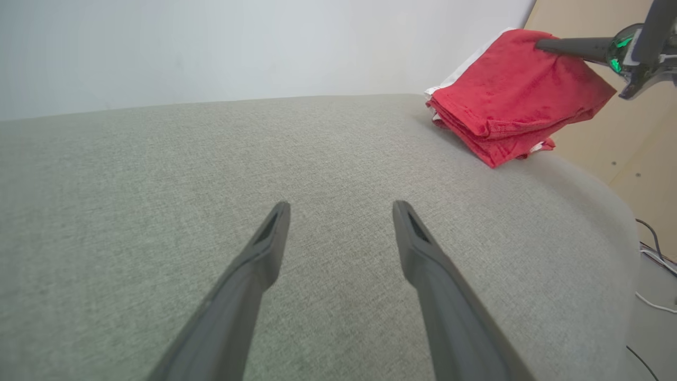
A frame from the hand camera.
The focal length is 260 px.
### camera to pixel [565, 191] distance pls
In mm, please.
I'd say 307 millimetres.

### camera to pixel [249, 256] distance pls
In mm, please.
I'd say 76 millimetres.

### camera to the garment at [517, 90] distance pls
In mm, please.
I'd say 304 millimetres.

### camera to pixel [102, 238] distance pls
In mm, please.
I'd say 125 millimetres.

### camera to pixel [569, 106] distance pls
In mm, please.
I'd say 277 millimetres.

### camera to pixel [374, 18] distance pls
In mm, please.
I'd say 630 millimetres.

